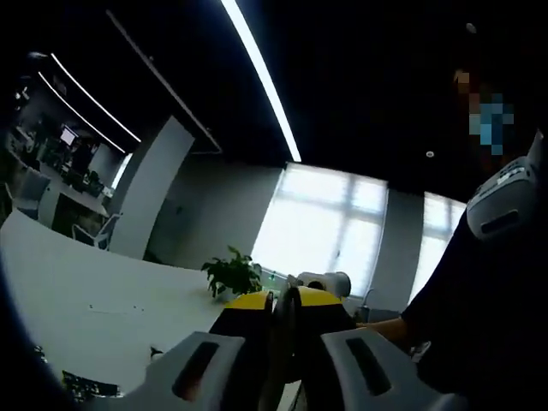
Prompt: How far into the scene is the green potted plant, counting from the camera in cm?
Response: 100.0 centimeters from the camera.

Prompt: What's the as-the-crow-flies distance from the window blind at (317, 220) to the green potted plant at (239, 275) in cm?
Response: Just about 184.9 centimeters.

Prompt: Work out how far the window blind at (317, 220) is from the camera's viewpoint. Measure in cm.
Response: 264.9 centimeters or so.

